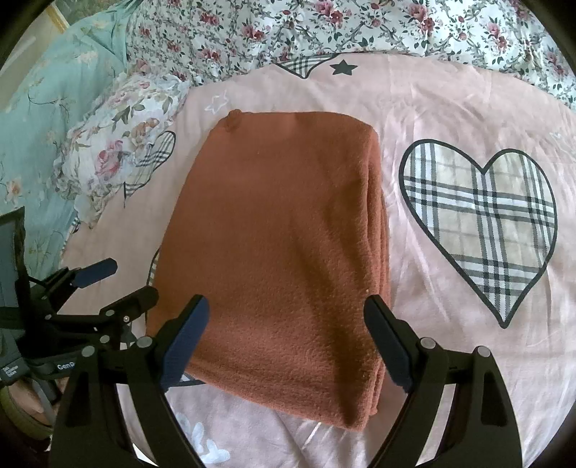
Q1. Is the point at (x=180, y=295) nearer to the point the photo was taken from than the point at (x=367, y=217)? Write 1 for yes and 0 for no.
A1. 0

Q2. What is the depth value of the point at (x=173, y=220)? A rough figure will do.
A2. About 229 mm.

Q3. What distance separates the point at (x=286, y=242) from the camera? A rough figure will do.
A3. About 173 mm.

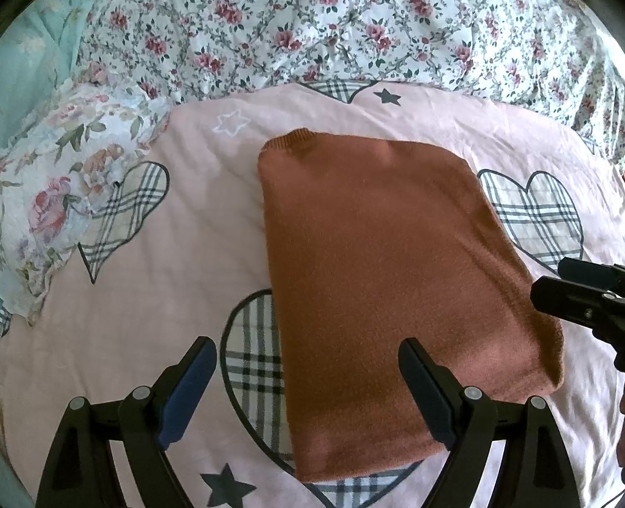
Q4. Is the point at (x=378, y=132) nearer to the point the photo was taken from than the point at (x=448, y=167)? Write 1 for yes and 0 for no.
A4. 0

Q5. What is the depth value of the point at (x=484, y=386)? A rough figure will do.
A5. About 136 mm.

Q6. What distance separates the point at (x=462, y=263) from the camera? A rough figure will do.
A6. About 184 mm.

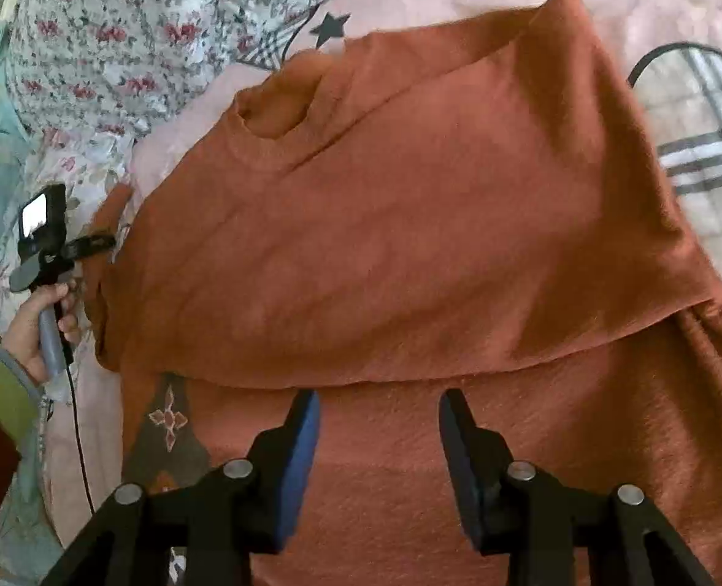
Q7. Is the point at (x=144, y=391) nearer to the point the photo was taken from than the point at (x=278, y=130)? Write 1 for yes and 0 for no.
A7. 0

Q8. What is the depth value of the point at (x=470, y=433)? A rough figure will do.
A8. About 87 mm.

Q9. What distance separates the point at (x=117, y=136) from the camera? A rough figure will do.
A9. About 496 mm.

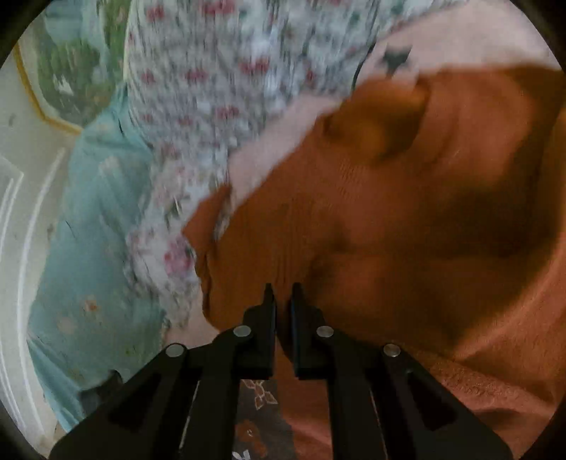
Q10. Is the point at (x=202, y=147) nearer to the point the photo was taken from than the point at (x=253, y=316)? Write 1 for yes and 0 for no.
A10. 0

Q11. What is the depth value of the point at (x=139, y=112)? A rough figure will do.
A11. About 372 mm.

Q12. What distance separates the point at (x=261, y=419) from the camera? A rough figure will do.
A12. About 182 mm.

